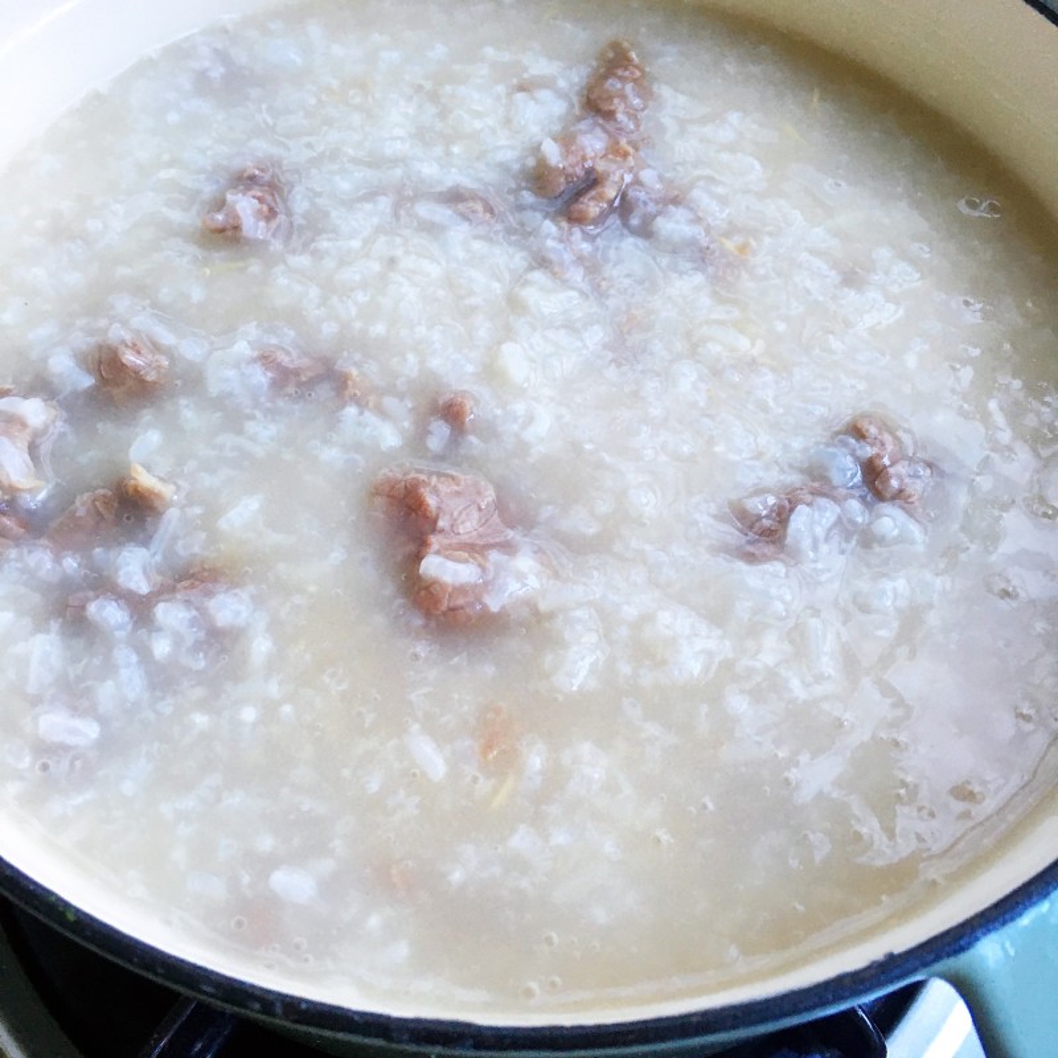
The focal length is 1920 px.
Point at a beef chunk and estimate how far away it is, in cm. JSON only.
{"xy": [854, 487], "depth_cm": 40.4}
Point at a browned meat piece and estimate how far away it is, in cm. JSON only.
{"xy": [605, 150], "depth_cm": 45.1}
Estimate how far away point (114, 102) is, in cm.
46.3
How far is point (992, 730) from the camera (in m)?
0.38
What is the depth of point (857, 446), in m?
0.41
